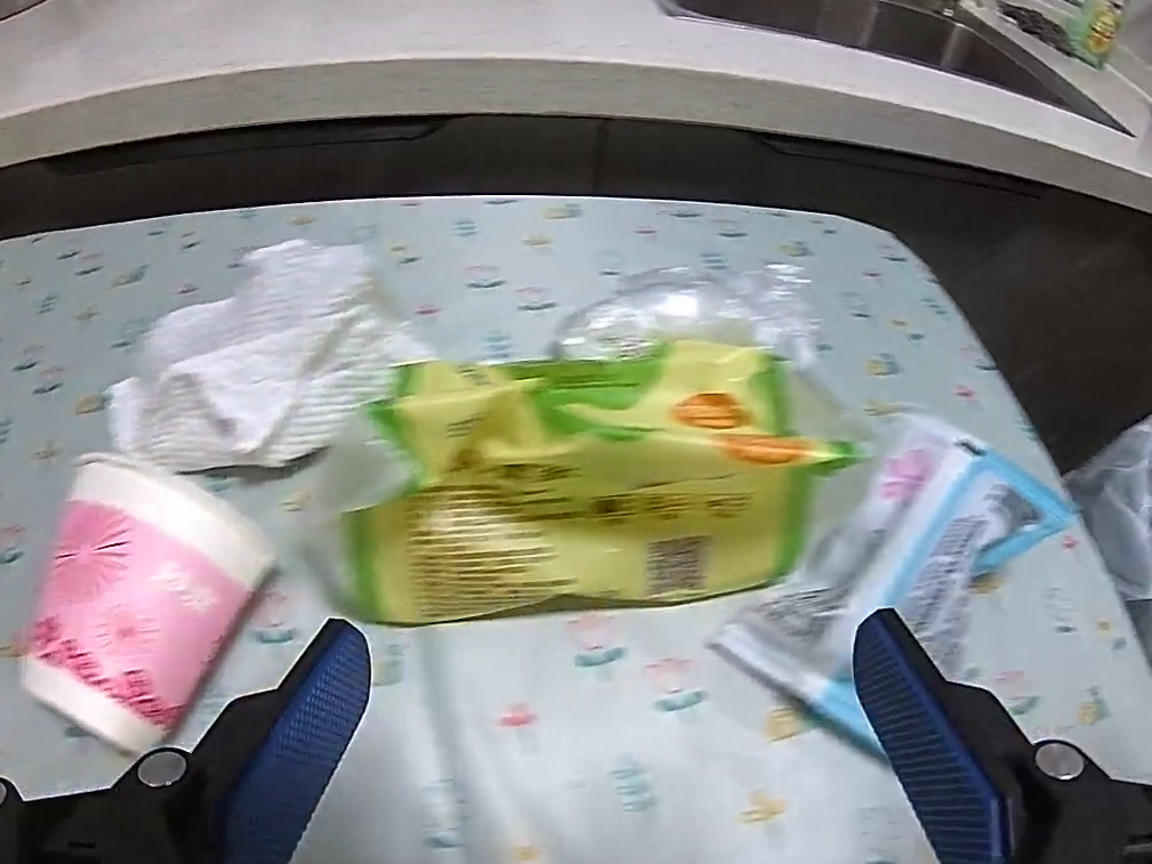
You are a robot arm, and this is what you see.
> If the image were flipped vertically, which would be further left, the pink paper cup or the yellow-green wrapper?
The pink paper cup
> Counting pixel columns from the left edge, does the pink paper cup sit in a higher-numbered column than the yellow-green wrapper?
No
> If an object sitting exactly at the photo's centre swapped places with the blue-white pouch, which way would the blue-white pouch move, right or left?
Left
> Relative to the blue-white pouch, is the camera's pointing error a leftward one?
Yes
